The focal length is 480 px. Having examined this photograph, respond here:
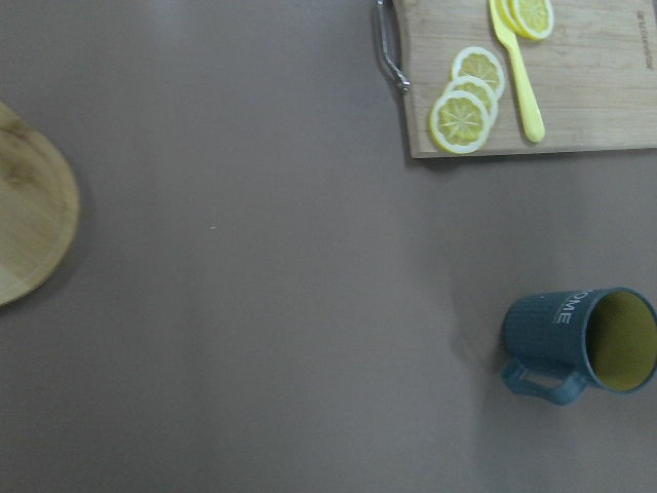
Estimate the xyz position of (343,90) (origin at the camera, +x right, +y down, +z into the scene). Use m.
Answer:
(0.013, -0.140, 0.423)

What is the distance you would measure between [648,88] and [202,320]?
0.530m

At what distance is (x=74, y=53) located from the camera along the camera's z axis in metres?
0.357

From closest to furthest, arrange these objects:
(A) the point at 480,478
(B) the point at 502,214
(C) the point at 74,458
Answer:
(C) the point at 74,458, (A) the point at 480,478, (B) the point at 502,214

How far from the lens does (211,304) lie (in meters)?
0.368

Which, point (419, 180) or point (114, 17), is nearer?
point (114, 17)

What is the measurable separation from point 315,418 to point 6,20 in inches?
14.90

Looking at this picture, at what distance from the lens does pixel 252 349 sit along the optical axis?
0.373 meters

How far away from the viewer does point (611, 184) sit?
51.2 centimetres

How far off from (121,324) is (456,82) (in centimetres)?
34.6

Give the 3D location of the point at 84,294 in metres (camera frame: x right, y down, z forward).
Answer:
(-0.175, 0.032, 0.341)

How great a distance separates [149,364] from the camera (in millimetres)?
349

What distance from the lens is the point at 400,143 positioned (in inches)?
17.14

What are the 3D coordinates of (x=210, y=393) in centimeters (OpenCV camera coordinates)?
(-8.9, 10.9, 36.0)

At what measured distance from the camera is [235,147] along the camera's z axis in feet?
1.272

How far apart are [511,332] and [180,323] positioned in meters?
0.290

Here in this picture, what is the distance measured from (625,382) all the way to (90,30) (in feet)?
1.642

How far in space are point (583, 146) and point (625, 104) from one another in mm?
82

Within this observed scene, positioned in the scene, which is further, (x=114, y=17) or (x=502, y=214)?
(x=502, y=214)

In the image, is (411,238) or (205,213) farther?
(411,238)

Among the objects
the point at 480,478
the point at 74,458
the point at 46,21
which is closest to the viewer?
the point at 74,458

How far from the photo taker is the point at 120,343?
1.130ft

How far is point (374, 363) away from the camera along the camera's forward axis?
40.4 cm
